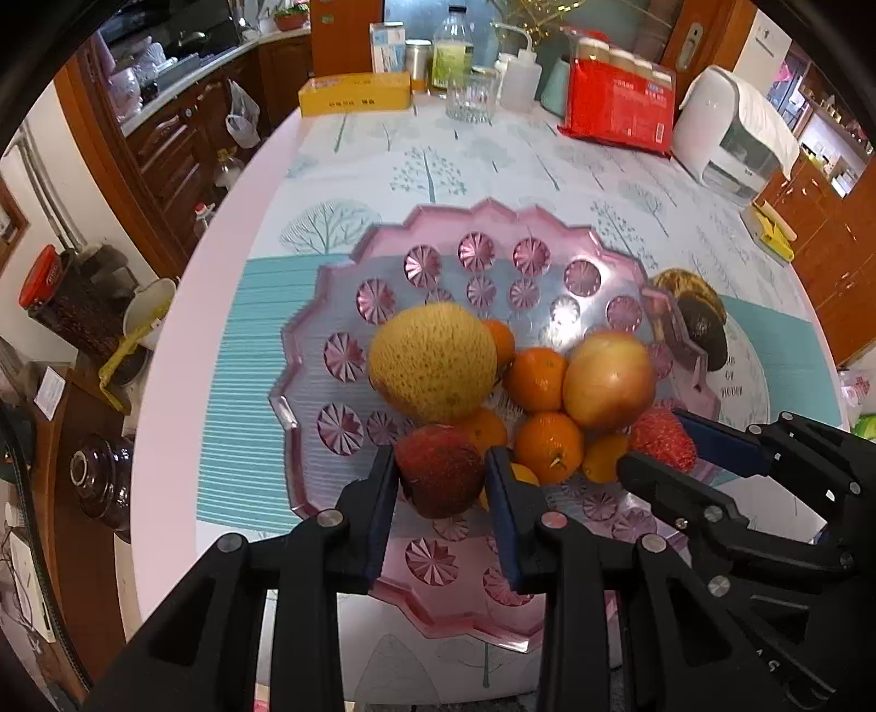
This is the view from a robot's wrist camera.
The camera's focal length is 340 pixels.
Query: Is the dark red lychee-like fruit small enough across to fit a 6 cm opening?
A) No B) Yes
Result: B
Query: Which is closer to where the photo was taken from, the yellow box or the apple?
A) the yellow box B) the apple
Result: B
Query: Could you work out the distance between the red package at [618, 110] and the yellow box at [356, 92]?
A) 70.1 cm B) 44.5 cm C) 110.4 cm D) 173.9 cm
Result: B
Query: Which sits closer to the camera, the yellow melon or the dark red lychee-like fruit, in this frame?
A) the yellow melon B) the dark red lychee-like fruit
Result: B
